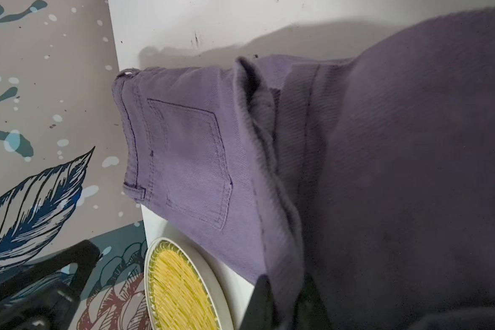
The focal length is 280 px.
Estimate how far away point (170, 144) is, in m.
0.323
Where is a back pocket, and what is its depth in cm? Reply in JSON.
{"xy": [192, 185], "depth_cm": 30.3}
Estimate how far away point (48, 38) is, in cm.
46.8
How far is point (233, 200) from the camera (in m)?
0.265
